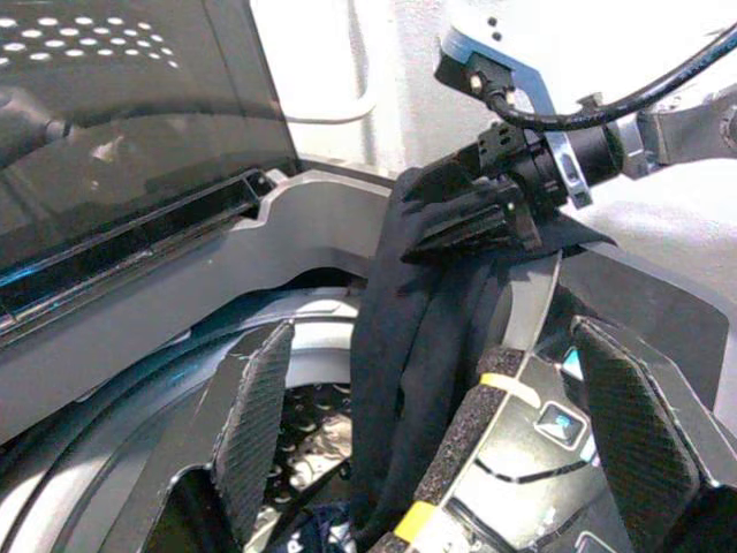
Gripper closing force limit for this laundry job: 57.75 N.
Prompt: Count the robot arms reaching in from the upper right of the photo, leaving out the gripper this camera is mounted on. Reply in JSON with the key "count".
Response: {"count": 1}

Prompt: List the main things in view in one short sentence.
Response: A top-loading washing machine with its lid open, a dark cloth, some clothes in the drum, a robot arm with a black gripper, and the jaws of the camera's own gripper are in view.

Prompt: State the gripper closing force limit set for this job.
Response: 57.75 N

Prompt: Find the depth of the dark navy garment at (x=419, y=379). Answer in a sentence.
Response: Seen from the camera, the dark navy garment at (x=419, y=379) lies at a depth of 311 mm.

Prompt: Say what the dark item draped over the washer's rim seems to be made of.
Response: Soft woven or knitted fabric

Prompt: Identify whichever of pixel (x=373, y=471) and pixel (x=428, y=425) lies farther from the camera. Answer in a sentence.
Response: For pixel (x=373, y=471) versus pixel (x=428, y=425), the deeper object is pixel (x=373, y=471).

